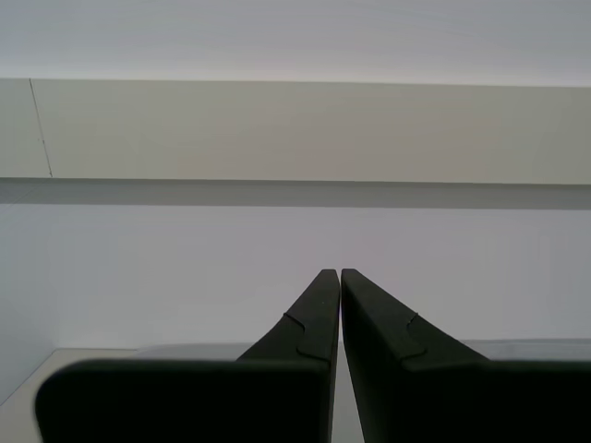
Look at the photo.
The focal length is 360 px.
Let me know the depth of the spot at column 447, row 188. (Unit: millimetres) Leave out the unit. 513
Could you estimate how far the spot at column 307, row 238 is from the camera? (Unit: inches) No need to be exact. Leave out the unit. 21
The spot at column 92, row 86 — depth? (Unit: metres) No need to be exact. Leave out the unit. 0.42
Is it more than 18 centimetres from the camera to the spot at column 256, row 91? Yep
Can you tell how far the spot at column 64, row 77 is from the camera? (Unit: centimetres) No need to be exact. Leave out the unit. 43
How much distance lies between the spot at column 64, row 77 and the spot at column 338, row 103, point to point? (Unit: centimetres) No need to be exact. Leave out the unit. 33
